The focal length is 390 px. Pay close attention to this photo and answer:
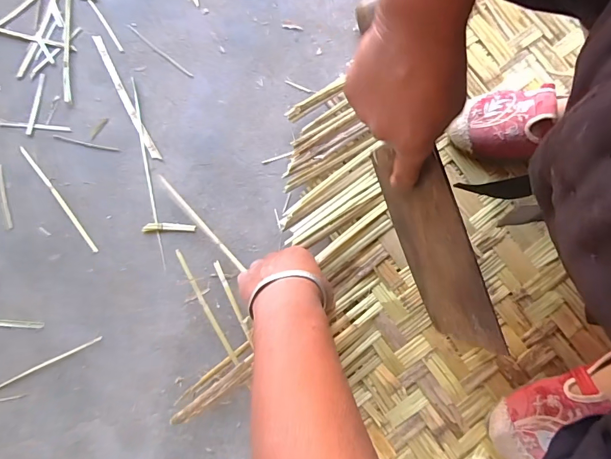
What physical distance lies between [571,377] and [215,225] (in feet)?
1.385

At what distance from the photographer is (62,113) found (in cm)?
51.4

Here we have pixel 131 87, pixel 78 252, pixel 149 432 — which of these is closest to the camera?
pixel 149 432

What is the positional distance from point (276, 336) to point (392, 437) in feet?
0.818

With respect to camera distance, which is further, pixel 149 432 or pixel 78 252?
pixel 78 252

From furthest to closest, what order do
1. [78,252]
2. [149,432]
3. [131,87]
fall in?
[131,87] → [78,252] → [149,432]

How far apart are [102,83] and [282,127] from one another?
0.249 metres

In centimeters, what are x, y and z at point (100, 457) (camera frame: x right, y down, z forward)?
(-22.0, 24.4, 42.0)

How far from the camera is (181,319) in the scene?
458 millimetres

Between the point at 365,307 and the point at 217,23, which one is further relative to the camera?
the point at 217,23

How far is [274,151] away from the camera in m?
0.502

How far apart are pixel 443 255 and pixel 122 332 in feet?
1.183

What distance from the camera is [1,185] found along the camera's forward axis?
48.5 centimetres

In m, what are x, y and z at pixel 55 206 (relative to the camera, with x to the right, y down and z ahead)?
(-0.307, -0.029, 0.483)

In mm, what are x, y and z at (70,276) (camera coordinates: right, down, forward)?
(-277, 56, 464)

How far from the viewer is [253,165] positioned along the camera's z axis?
1.636 feet

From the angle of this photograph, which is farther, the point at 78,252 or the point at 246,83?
the point at 246,83

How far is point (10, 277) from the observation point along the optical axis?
18.16 inches

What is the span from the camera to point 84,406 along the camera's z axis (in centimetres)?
43.4

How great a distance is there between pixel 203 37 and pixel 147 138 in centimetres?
16.3

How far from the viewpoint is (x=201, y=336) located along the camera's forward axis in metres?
0.454

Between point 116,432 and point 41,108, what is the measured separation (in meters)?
0.415

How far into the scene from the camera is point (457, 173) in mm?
493
